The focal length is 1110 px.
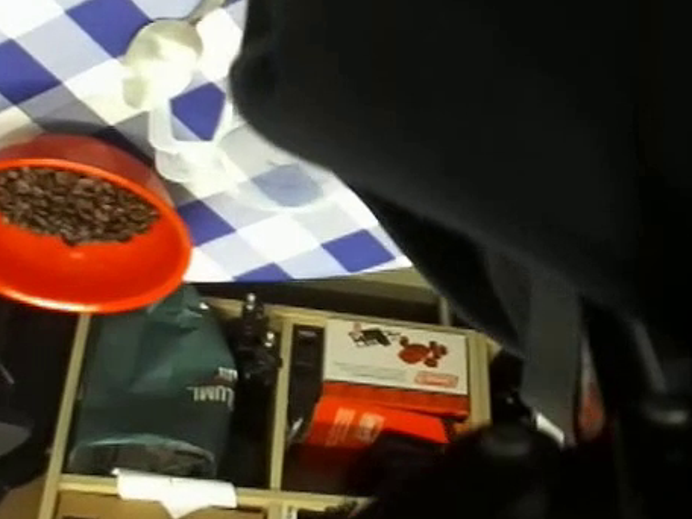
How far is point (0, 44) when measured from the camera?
0.73m

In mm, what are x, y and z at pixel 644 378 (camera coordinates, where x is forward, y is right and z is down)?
(143, 39, 16)

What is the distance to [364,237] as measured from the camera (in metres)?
0.88

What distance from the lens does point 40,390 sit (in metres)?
1.60

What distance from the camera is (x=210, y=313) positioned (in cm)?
225.7

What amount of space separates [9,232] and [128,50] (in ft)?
0.66

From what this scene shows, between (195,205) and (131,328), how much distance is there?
54.46 inches

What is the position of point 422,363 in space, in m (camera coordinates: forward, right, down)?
(2.256, 0.158, 0.210)

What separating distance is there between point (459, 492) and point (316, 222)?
75.8 centimetres

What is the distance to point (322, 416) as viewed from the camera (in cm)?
221.8

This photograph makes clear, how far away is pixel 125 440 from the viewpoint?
2082 mm

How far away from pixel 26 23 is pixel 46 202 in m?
0.16

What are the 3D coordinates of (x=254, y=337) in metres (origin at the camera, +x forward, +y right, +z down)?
(2.269, -0.177, 0.156)

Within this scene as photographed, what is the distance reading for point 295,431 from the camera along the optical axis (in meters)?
2.24

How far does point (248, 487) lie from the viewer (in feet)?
7.05

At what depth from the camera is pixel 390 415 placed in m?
2.21
